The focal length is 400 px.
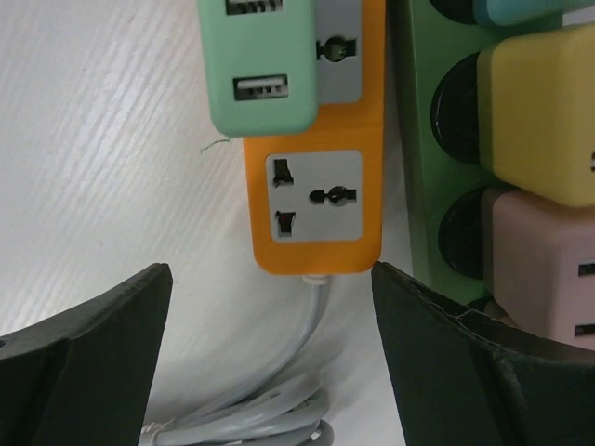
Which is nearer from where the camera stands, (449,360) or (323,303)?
(449,360)

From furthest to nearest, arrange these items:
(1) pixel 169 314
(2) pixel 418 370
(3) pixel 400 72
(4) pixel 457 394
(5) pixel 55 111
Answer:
(1) pixel 169 314
(5) pixel 55 111
(3) pixel 400 72
(2) pixel 418 370
(4) pixel 457 394

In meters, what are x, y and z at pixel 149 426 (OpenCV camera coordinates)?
(-0.079, 0.109, 0.209)

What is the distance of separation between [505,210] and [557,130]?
3.5 cm

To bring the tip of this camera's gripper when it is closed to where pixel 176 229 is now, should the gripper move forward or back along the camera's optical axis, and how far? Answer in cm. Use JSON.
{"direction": "forward", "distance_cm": 3.6}

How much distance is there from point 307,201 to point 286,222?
0.011m

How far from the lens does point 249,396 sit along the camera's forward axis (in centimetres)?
21.4

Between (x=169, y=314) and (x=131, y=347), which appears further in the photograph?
(x=169, y=314)

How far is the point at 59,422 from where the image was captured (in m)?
0.070

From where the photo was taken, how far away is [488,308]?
153mm

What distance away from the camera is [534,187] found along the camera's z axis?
4.24 inches

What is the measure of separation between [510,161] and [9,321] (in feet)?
0.798

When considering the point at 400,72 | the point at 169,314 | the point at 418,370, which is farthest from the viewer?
the point at 169,314

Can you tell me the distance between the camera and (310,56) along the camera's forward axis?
0.090m

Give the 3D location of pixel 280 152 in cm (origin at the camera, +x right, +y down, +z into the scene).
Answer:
(-0.6, -2.5, 14.1)

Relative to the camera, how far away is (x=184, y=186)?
0.178 meters

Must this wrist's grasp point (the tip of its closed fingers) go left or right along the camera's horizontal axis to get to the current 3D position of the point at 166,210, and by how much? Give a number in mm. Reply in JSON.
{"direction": "left", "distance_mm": 50}

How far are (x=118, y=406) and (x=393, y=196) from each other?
0.424ft

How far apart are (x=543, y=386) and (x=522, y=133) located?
73mm

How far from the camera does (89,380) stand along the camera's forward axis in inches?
3.23

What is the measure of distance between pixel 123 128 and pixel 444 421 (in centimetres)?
15.9

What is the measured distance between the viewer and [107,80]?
16.3cm

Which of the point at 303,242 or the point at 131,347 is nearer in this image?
the point at 131,347

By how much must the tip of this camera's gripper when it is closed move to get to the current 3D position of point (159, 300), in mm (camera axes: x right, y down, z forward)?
(-36, 9, -16)

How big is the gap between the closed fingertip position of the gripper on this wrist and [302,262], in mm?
14

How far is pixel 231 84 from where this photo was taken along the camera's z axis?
91 mm

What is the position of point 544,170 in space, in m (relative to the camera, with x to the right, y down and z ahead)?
(0.060, -0.013, 0.101)
